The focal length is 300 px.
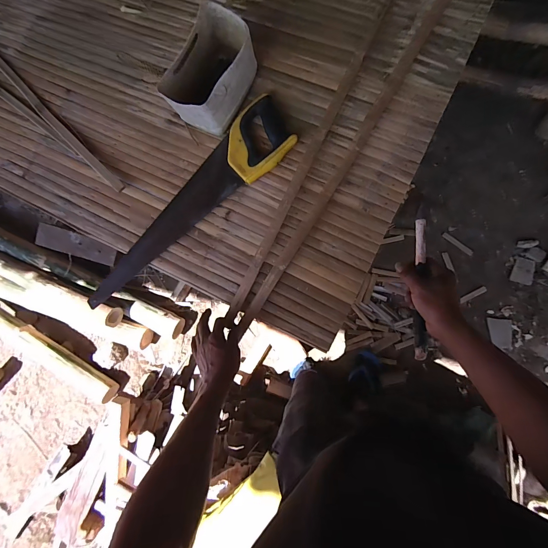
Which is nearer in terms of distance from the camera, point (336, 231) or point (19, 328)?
point (336, 231)

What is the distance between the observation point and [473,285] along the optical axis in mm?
1269

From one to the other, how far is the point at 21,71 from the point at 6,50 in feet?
0.334

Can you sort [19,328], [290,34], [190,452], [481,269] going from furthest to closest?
1. [19,328]
2. [481,269]
3. [290,34]
4. [190,452]

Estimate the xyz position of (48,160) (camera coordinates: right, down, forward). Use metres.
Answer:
(-0.562, -0.283, 0.758)

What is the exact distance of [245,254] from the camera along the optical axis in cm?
65.5

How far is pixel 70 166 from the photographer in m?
0.744

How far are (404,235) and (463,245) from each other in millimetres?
250

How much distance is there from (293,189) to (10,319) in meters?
1.564

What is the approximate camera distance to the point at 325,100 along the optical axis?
64.4cm

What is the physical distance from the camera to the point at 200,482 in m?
0.377

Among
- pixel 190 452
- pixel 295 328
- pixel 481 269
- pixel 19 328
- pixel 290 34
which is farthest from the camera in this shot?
pixel 19 328

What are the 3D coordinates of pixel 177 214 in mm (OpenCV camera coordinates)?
(-216, -132, 677)

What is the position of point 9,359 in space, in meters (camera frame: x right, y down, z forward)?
(-1.350, 0.435, 1.553)

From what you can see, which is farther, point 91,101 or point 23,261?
point 23,261

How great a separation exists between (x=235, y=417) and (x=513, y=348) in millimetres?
1131

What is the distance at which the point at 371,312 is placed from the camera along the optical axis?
1.301 metres

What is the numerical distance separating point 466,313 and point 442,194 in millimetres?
521

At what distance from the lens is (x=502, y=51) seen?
50.19 inches

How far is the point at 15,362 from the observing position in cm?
154.1

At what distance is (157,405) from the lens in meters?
1.285

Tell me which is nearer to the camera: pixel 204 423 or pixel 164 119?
pixel 204 423

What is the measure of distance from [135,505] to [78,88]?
93.2 centimetres
